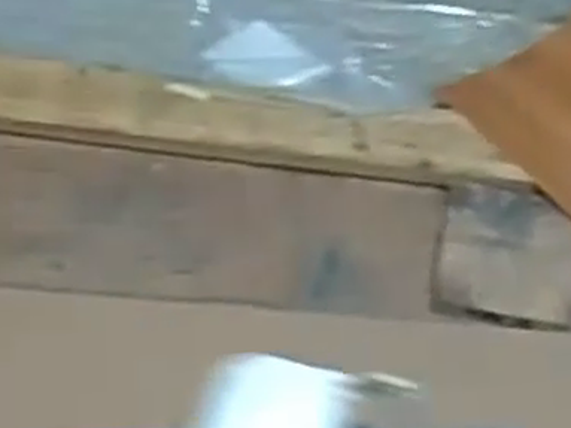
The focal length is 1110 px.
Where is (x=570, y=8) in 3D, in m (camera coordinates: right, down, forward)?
(0.262, -0.189, 1.004)

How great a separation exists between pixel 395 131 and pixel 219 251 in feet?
0.573

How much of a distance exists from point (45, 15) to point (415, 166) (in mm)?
371

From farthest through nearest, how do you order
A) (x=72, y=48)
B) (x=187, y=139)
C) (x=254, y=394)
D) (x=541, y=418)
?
(x=72, y=48), (x=187, y=139), (x=541, y=418), (x=254, y=394)

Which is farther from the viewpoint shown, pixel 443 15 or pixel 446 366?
pixel 443 15

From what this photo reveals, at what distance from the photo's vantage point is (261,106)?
35.02 inches

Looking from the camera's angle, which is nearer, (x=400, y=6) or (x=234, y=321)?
(x=234, y=321)

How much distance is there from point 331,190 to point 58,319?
9.64 inches

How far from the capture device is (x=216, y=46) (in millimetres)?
981

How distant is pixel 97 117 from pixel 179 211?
0.356 feet

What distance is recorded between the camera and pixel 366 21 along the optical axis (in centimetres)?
101.3

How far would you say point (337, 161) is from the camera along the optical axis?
2.848ft

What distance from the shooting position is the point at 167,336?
0.724 meters

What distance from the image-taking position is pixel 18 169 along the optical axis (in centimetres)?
84.8

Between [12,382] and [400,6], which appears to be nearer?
[12,382]

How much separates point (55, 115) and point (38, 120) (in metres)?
0.014

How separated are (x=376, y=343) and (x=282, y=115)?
9.67 inches

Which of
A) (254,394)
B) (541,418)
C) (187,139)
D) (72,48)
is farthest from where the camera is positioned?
(72,48)

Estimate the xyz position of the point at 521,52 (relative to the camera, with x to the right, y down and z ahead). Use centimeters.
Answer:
(21.0, -14.4, 97.8)

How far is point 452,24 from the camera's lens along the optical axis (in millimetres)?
1008

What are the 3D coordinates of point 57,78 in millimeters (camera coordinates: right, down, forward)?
(-182, -109, 897)

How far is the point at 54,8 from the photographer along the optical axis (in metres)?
1.003

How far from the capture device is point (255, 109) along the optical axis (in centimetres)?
88.8
